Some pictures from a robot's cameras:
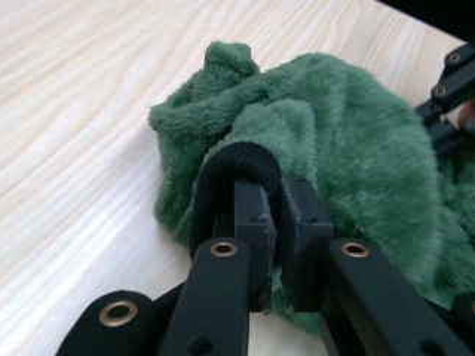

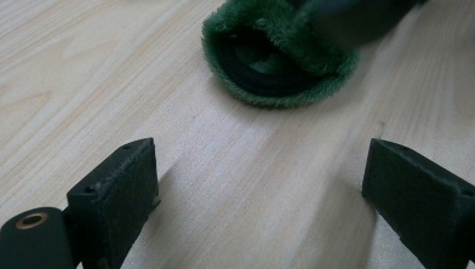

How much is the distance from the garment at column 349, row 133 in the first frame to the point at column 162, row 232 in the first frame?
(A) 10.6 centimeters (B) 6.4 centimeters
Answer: (A)
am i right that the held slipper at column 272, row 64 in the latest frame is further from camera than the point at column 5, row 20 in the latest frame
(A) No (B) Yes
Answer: (A)
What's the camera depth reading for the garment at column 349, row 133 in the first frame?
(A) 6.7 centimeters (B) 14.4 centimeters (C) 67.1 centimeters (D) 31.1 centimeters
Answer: (B)
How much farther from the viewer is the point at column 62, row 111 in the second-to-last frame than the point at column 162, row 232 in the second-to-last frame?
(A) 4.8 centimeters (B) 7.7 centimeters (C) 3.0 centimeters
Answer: (C)
